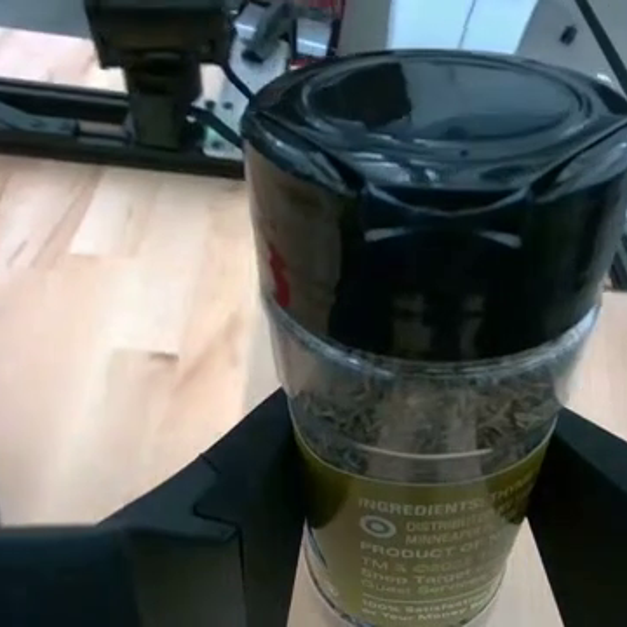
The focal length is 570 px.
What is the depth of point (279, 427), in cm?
8.5
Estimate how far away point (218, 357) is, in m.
0.35
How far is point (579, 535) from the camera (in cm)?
7.9
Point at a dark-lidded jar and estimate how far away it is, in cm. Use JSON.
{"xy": [443, 159], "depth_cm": 5.2}
